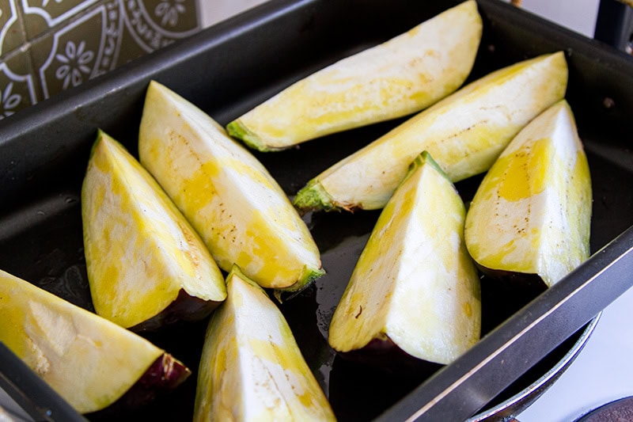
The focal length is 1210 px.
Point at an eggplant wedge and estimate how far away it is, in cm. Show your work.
Position in the image: (443, 137)
Endpoints: (301, 208), (566, 70)
Size in pixels = sqrt((566 - 301)**2 + (208 - 70)**2) = 299 px
Real size ~ 16.0 cm
Depth = focal length * real size / size in pixels = 1210 * 16.0 / 299 = 64.7 cm
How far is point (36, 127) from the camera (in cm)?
60.9
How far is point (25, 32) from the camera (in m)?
0.692
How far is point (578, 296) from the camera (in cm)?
50.7
